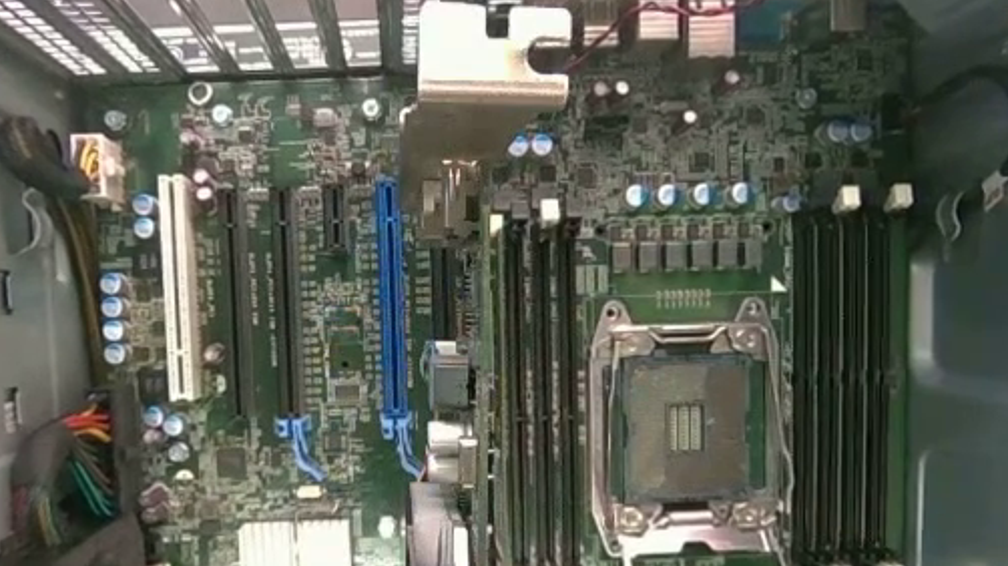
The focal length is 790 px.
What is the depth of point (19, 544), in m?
0.246
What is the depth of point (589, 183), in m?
0.309
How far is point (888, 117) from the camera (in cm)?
30.8
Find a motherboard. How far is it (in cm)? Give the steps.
Location: (663, 330)
Edges: (137, 381), (901, 371)
Span in the image = sqrt((901 - 137)^2 + (381 - 371)^2) = 764 px
Real span ≈ 30.6 cm
Distance = focal length * real span / span in the image = 790 * 30.6 / 764 = 31.6 cm
